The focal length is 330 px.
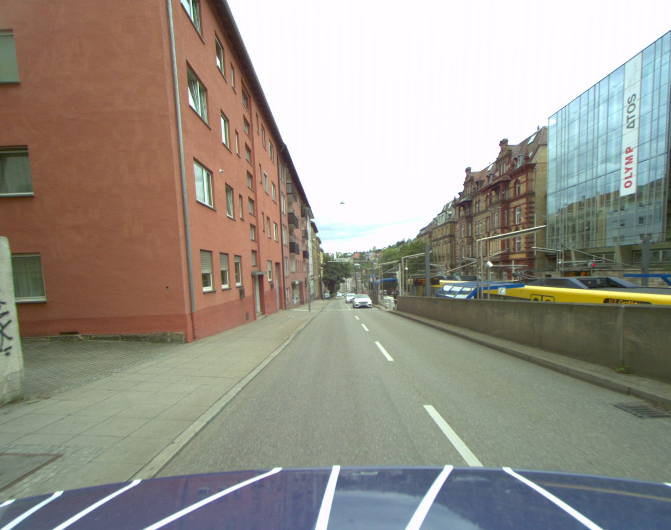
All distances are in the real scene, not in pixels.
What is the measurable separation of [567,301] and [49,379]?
14.0 meters

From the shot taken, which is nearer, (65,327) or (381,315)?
(65,327)

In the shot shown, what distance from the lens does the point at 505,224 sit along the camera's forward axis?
153ft

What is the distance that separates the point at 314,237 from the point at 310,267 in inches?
488

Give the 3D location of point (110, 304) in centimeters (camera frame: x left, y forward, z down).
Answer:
(630, 925, 114)

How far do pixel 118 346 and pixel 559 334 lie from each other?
10912mm

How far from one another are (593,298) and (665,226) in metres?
22.0

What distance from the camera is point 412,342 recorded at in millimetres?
10597

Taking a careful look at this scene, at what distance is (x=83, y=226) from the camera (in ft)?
30.6

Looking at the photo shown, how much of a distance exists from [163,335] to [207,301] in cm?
203

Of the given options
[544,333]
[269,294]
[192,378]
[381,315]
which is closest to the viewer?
[192,378]

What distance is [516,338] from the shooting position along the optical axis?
8.07m

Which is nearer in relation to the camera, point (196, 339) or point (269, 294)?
point (196, 339)

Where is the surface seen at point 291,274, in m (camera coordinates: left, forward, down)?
(4.21, 31.75, 0.98)

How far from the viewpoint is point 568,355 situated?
621 centimetres

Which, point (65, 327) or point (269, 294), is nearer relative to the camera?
point (65, 327)

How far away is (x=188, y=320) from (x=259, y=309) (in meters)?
9.90

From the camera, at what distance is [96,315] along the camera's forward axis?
30.4ft

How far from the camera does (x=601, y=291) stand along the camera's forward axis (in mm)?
11379

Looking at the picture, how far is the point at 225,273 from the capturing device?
530 inches

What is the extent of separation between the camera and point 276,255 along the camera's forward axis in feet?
80.1

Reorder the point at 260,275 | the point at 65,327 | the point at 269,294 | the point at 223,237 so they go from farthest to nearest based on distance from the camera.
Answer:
the point at 269,294
the point at 260,275
the point at 223,237
the point at 65,327

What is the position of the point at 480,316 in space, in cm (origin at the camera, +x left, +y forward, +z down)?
(-449, 1021, 163)
